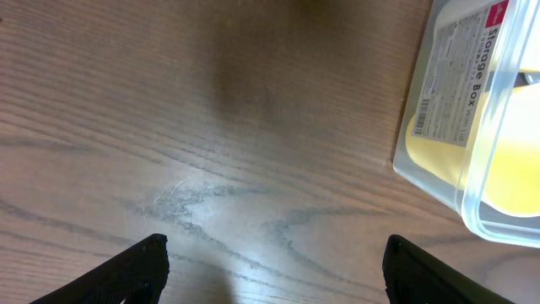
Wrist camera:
Between the point at (218, 230) and the point at (425, 257), which is further from where the shot was taken? -> point at (218, 230)
Could you estimate how far the point at (450, 283) is from the camera in m? Leave out the unit. -> 0.063
does the point at (334, 253) sit closer to the lens than the point at (107, 60) does -> no
how far away is the point at (214, 182) from the camera in this shot
I need it in m. Leave out the unit. -> 0.224
The point at (218, 230) from the point at (450, 283), distance in m? Leave out the unit. -> 0.195
What's the depth of the point at (15, 173) in this frame in m? Leave out the unit. -> 0.205
what's the real distance the point at (214, 182) to the point at (107, 60)
I need it in m. Leave out the unit. -> 0.119
